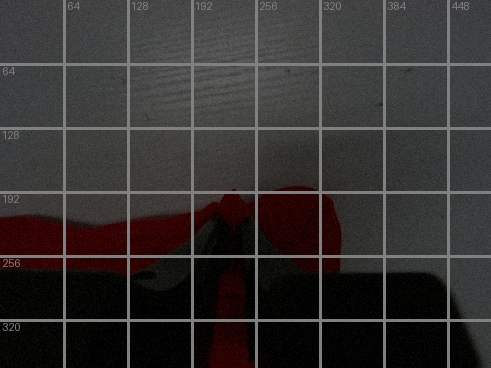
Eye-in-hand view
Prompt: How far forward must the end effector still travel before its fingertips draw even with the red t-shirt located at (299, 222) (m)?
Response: 0.010 meters

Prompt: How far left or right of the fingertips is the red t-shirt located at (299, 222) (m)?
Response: right 0.036 meters

